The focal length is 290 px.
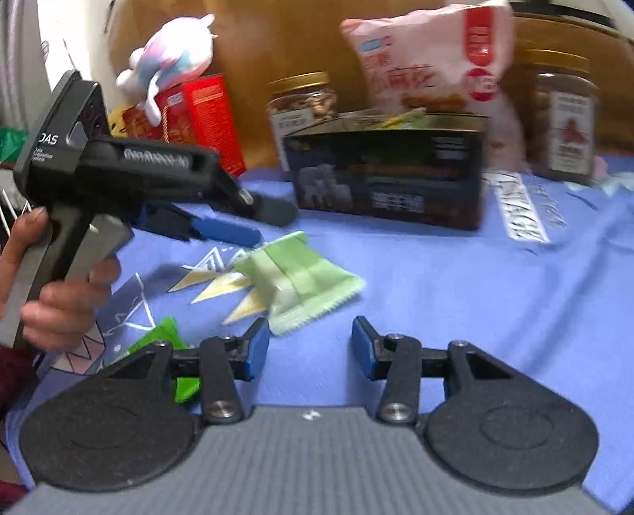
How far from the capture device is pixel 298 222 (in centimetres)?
29.4

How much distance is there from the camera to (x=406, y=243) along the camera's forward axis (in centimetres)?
21.7

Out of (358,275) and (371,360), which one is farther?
(358,275)

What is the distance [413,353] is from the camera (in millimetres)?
83

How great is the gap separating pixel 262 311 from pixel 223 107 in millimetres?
412

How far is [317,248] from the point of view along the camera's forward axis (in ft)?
0.785

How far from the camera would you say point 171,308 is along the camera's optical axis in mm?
219

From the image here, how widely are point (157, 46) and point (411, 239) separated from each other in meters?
0.464

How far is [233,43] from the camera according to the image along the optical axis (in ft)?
1.383

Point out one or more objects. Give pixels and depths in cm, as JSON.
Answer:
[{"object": "plush toy", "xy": [170, 63], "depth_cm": 35.2}, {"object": "red carton", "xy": [198, 115], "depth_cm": 41.2}, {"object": "bright green packet", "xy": [165, 329], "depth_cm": 17.9}]

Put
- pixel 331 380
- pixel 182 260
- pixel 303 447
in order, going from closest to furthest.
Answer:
pixel 303 447
pixel 331 380
pixel 182 260

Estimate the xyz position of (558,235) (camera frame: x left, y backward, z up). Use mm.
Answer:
(-206, -179, 15)

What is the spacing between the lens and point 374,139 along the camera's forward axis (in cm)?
23.3

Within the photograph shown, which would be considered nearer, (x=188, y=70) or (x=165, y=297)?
(x=165, y=297)

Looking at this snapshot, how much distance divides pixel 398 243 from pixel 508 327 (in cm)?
10.9

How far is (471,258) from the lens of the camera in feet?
0.615

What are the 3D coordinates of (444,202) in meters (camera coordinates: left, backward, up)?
(-0.112, -0.223, 0.042)

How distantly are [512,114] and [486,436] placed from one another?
14.92 inches
